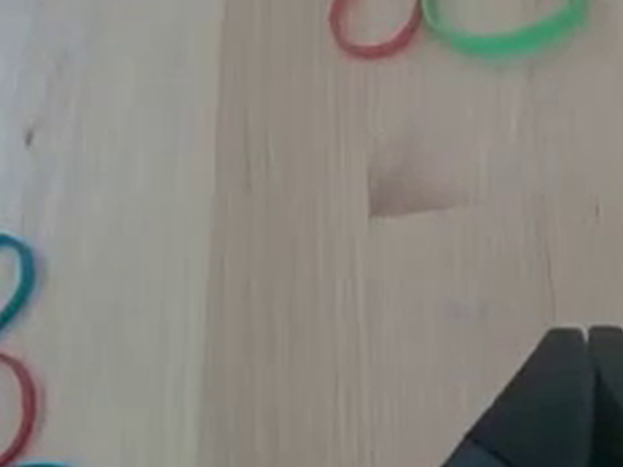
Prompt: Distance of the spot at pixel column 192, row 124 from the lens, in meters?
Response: 0.270 meters

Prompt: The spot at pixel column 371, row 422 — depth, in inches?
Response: 8.4 inches

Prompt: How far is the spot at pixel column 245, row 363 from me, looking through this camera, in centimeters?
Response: 23.3 centimeters

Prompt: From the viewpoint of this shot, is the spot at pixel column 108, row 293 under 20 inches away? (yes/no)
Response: yes

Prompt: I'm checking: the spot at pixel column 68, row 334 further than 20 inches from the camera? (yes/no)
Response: no

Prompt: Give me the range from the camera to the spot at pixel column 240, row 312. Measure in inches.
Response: 9.4 inches

